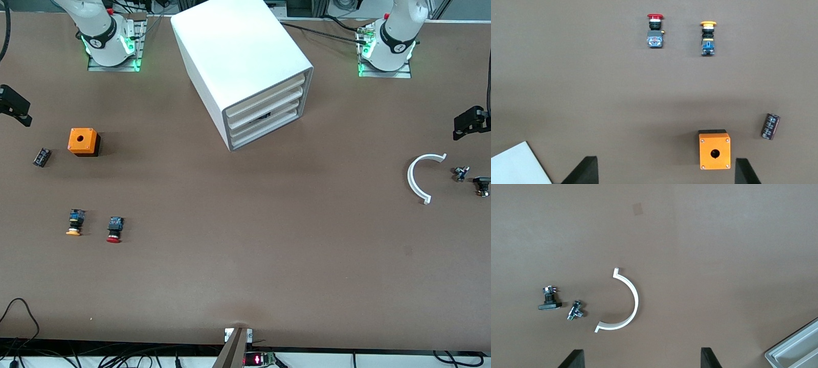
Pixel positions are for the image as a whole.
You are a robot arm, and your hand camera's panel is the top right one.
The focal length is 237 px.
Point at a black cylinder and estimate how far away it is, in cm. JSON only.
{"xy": [769, 126], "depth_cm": 59.2}
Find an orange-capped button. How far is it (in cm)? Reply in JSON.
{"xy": [707, 39], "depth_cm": 55.9}
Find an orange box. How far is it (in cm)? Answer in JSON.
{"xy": [714, 151], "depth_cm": 56.5}
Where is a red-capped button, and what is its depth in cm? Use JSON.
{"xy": [655, 31], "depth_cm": 56.1}
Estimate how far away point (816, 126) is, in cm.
61.3
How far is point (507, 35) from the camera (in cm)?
59.3
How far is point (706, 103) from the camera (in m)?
0.608
